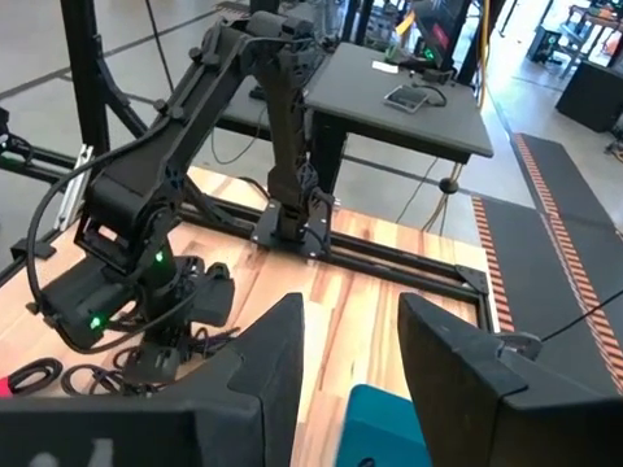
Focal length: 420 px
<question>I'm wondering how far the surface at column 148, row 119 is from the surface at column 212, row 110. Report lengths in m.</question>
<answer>Best guess: 2.773 m.</answer>
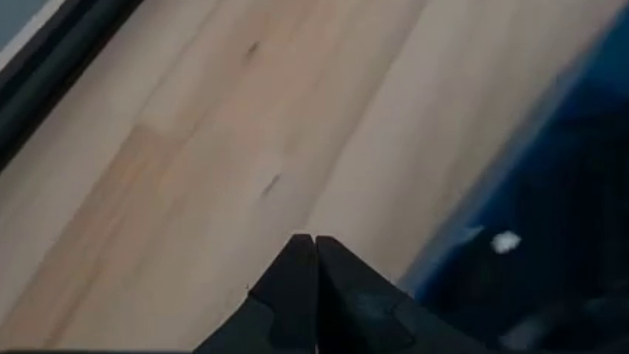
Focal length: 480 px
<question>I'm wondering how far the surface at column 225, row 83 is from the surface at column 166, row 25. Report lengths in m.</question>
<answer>Best guess: 0.047 m.</answer>
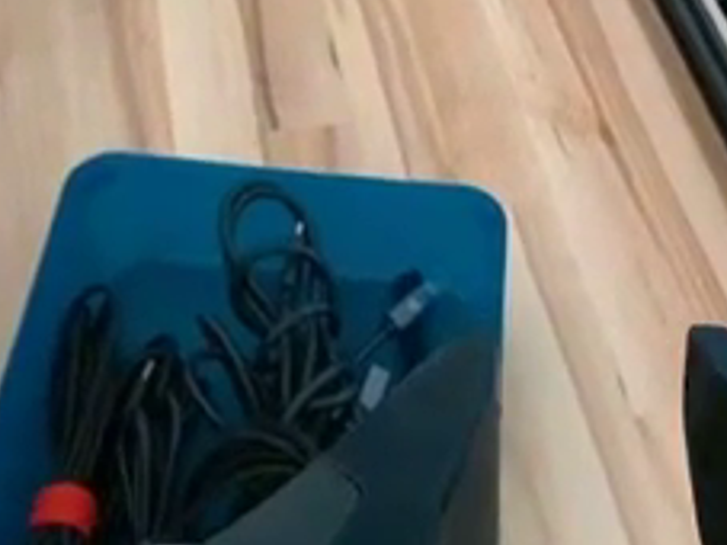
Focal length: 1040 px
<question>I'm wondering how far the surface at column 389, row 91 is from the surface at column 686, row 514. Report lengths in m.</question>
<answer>Best guess: 0.273 m.</answer>
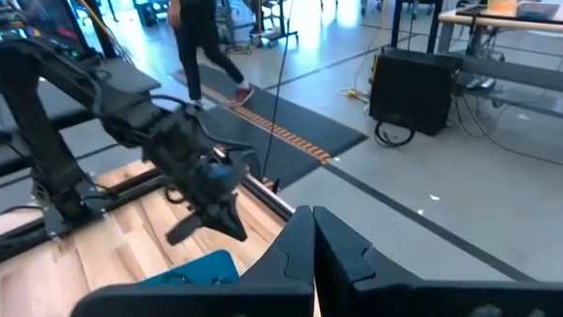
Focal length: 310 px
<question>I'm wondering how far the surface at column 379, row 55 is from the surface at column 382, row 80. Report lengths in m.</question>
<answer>Best guess: 0.210 m.</answer>
